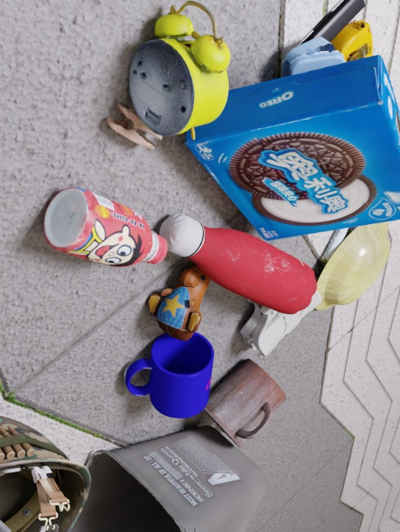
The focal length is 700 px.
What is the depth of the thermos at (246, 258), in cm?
83.8
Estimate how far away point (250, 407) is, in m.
1.00
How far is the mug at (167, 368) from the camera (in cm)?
89.9
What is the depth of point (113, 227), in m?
0.66
